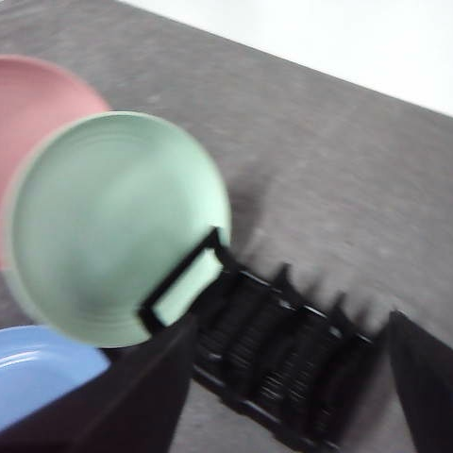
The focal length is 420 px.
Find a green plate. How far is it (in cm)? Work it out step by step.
Position in the image: (120, 192)
Edges: (31, 315), (185, 133)
Apparent size = sqrt((185 - 31)**2 + (315 - 133)**2) = 238 px
True size ~ 19.7 cm
Depth = focal length * true size / apparent size = 420 * 19.7 / 238 = 34.8 cm
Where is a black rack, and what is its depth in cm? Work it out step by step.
Position in the image: (269, 343)
Edges: (169, 272), (357, 398)
Apparent size = sqrt((357 - 169)**2 + (398 - 272)**2) = 226 px
True size ~ 18.3 cm
Depth = focal length * true size / apparent size = 420 * 18.3 / 226 = 34.0 cm
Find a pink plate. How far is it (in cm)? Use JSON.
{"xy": [32, 96], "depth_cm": 42.5}
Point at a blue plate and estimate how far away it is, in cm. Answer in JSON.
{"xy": [32, 365], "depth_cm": 37.3}
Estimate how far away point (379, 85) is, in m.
0.661
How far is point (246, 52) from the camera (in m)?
0.716
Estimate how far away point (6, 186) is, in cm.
41.6
